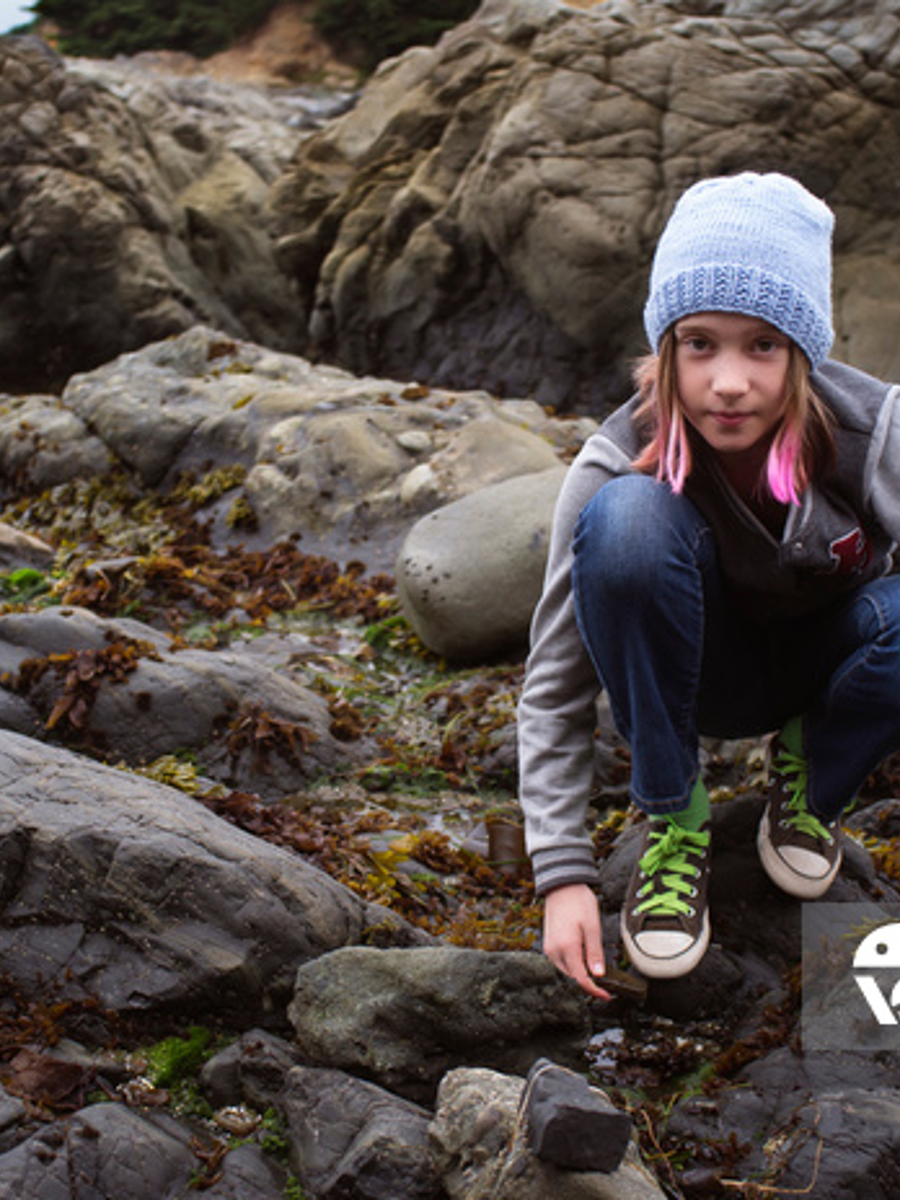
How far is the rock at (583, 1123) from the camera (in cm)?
247.7
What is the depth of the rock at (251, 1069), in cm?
310.7
